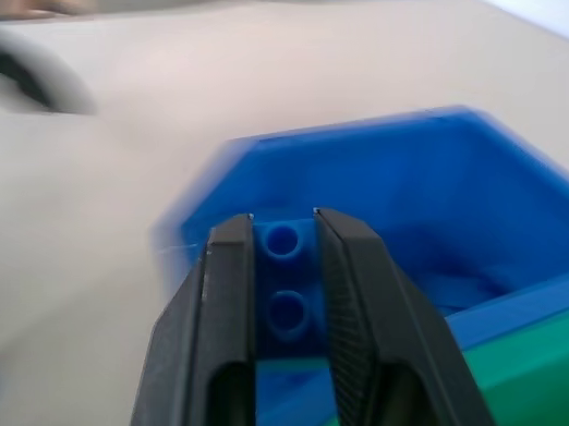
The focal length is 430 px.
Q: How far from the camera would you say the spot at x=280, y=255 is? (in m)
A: 0.090 meters.
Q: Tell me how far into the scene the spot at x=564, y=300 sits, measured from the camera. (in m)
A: 0.145 meters.
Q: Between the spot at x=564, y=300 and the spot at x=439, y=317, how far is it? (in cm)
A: 10.5 centimeters.
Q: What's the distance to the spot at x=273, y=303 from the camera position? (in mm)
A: 85 millimeters.
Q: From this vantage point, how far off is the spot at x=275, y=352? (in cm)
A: 8.1 centimeters.
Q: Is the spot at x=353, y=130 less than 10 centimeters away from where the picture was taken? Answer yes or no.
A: No.
